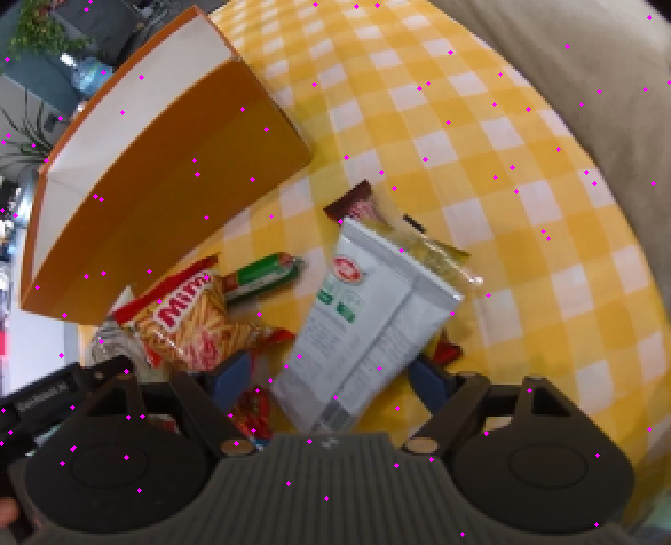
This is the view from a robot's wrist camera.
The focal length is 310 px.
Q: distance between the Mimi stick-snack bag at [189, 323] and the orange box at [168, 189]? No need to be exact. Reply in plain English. The straight-line distance between the Mimi stick-snack bag at [189, 323] and the orange box at [168, 189] is 10 centimeters.
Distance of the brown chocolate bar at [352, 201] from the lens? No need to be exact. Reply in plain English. From the viewpoint of this photo, the brown chocolate bar at [352, 201] is 20 centimeters away.
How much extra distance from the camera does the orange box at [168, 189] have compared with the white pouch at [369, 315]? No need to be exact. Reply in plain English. The difference in camera distance, the orange box at [168, 189] minus the white pouch at [369, 315], is 5 centimeters.
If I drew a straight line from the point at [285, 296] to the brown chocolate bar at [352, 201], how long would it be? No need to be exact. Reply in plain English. The distance from the point at [285, 296] to the brown chocolate bar at [352, 201] is 8 centimeters.
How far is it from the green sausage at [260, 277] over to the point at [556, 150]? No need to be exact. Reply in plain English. Going straight from the green sausage at [260, 277] to the point at [556, 150] covers 23 centimeters.
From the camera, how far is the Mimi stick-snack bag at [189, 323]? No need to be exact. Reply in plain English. Measured from the camera, the Mimi stick-snack bag at [189, 323] is 17 centimeters away.
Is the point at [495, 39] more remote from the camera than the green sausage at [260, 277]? Yes.
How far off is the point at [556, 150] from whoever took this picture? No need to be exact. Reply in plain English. The range from the camera to the point at [556, 150] is 17 centimeters.
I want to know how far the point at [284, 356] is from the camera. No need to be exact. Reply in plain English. Measured from the camera, the point at [284, 356] is 21 centimeters away.
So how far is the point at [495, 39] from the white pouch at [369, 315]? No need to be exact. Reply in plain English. The Euclidean distance from the point at [495, 39] to the white pouch at [369, 315] measures 49 centimeters.
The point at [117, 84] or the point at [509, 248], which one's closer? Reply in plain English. Measured from the camera, the closer of the point at [509, 248] and the point at [117, 84] is the point at [509, 248].
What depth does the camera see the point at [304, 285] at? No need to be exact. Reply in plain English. Relative to the camera, the point at [304, 285] sits at a depth of 21 centimeters.
